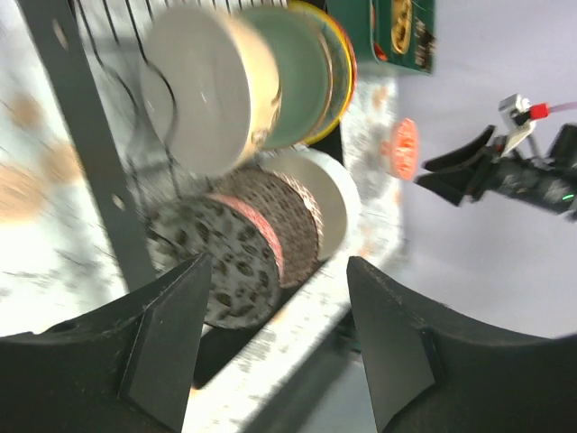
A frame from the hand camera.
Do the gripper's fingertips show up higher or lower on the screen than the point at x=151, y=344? higher
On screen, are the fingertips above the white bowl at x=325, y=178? no
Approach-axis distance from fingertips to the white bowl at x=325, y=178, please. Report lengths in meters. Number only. 0.156
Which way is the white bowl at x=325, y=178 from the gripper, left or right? right
